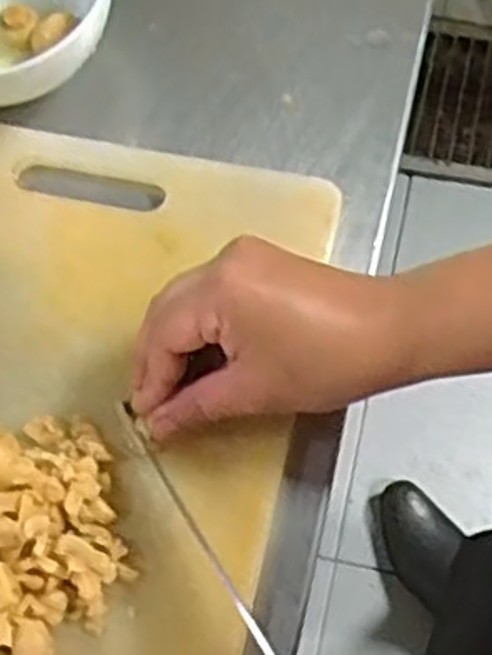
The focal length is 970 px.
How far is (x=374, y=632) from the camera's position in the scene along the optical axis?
1241 mm

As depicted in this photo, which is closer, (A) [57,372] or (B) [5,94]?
(A) [57,372]

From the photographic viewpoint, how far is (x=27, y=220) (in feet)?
1.627

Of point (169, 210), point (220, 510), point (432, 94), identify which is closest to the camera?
point (220, 510)

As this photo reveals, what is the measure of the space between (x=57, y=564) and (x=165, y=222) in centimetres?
18.0

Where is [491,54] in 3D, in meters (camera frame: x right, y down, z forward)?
(0.432, -0.481, 1.736)

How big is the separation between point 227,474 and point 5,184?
198 mm

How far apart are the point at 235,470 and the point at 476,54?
1.480 metres

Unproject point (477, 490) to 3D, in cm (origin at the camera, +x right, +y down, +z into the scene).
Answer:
(31.6, 22.3, 130.9)

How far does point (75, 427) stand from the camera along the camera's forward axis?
43.8 cm

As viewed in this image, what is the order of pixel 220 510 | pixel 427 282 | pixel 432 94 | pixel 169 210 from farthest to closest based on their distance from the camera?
pixel 432 94 → pixel 169 210 → pixel 220 510 → pixel 427 282

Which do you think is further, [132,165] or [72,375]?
[132,165]

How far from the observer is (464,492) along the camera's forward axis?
1.311 m

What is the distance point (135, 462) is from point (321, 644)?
867mm

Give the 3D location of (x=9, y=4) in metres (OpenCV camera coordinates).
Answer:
(-0.131, -0.178, 0.544)

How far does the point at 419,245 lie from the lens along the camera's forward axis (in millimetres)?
1577

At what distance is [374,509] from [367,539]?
0.143 ft

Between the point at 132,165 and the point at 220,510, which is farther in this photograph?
the point at 132,165

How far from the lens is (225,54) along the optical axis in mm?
566

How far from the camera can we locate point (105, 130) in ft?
1.790

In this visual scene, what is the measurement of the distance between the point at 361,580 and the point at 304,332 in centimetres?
96.1

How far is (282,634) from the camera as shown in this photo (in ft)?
1.328

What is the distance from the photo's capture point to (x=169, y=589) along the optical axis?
1.340 ft
